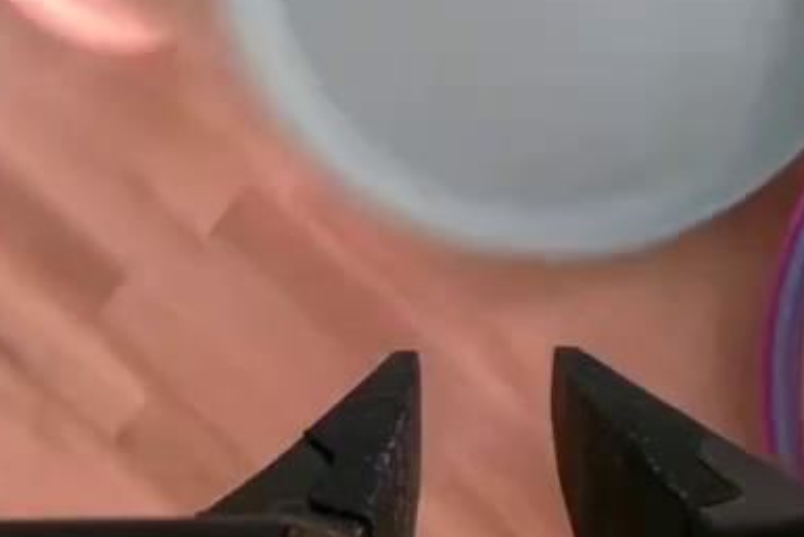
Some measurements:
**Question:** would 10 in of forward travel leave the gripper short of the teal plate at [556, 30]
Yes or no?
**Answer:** no

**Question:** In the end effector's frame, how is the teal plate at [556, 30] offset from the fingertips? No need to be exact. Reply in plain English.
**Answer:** In the end effector's own frame, reaching the teal plate at [556, 30] takes a move of 1 in right, 2 in up and 5 in forward.

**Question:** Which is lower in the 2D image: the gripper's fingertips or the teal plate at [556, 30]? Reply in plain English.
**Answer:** In the 2D image, the gripper's fingertips appear lower than the teal plate at [556, 30].

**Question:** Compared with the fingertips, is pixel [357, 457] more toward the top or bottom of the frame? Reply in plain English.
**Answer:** Pixel [357, 457] is nearer the bottom of the frame than the fingertips.

